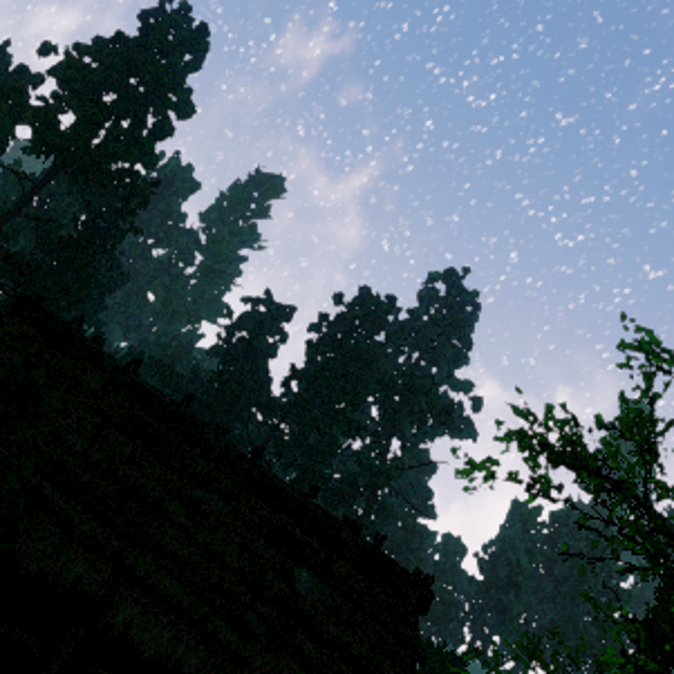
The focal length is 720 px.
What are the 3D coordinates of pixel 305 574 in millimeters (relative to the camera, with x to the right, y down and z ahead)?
(-807, 4958, 16893)

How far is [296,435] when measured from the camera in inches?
3103

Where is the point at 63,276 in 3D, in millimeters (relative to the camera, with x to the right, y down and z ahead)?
(-27259, -5946, 68805)

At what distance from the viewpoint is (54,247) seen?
67.6 meters

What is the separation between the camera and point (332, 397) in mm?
76388

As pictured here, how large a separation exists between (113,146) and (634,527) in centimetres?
6348

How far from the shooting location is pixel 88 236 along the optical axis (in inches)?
2694

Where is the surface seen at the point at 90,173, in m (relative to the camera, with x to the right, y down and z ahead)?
(-22.89, -15.00, 62.73)

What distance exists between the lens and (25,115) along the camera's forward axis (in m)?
63.5

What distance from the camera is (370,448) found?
3126 inches

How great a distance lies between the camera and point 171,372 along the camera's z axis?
7674 centimetres

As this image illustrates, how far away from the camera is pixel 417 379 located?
81183mm

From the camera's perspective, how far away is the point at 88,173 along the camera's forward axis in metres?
63.6
